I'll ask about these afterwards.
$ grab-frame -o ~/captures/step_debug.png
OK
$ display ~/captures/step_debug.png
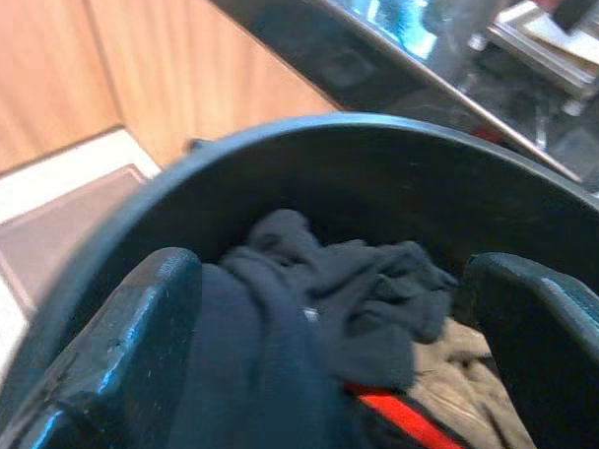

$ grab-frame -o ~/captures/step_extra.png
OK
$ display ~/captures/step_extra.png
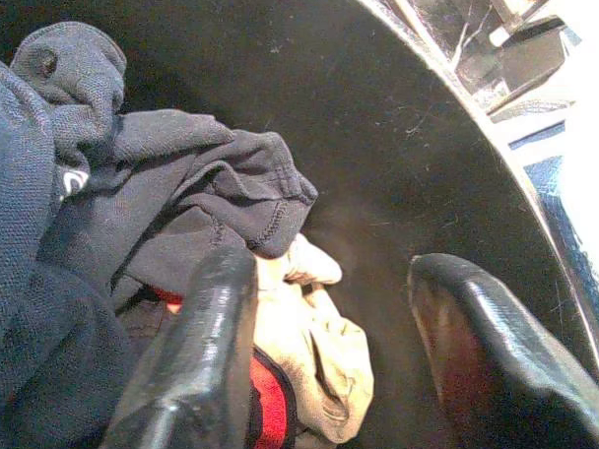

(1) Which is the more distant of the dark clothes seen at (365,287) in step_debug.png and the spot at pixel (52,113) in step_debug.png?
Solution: spot at pixel (52,113) in step_debug.png
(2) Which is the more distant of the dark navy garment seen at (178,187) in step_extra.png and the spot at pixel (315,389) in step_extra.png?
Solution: spot at pixel (315,389) in step_extra.png
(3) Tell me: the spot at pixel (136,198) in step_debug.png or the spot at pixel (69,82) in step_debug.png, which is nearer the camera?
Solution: spot at pixel (136,198) in step_debug.png
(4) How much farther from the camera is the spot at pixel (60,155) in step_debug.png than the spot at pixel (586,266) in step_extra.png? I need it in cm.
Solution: 102.8
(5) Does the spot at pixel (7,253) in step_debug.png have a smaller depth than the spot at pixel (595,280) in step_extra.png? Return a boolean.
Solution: false
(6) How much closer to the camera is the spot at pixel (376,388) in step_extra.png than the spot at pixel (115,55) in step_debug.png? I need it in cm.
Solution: 70.3
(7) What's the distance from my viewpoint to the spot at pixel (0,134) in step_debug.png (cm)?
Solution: 106.9
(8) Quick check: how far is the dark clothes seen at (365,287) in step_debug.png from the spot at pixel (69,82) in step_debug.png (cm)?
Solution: 111.3
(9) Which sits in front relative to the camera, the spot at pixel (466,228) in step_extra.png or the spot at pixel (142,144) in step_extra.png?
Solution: spot at pixel (142,144) in step_extra.png
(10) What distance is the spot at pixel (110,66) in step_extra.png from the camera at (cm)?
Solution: 16.9
